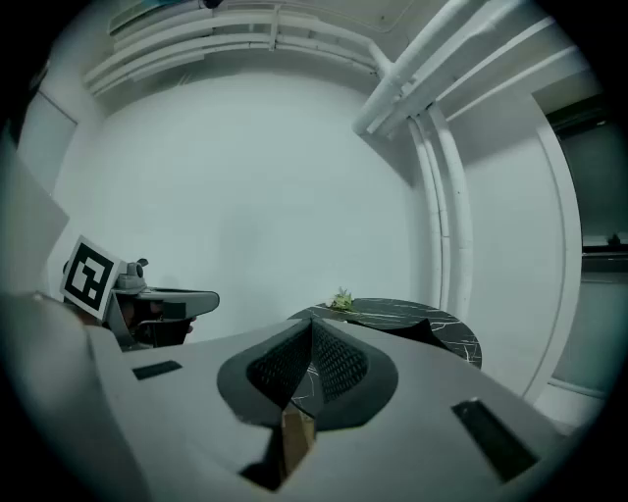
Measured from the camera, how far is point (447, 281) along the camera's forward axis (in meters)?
0.69

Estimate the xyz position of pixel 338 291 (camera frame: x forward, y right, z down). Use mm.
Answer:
(881, 150, 261)

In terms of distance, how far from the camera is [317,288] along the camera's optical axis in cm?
88.4

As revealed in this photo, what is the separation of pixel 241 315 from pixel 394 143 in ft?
5.87

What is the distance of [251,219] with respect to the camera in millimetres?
801

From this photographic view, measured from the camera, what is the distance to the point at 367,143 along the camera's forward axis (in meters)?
1.00

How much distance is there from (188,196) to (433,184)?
1.49m

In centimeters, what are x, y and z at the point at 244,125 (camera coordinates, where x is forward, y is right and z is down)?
(78.5, -46.9, -85.0)

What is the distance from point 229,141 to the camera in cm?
76.2

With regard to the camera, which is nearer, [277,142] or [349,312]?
[349,312]

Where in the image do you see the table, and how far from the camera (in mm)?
[416, 318], 562 mm

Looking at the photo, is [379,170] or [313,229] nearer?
[313,229]

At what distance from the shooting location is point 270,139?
2.723 feet

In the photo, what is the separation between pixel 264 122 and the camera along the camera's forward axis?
2.686 ft

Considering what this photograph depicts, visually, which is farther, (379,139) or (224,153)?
(379,139)

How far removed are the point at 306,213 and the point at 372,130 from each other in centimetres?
94.4

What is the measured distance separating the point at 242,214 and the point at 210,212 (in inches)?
7.74

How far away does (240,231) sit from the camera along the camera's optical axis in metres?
0.79
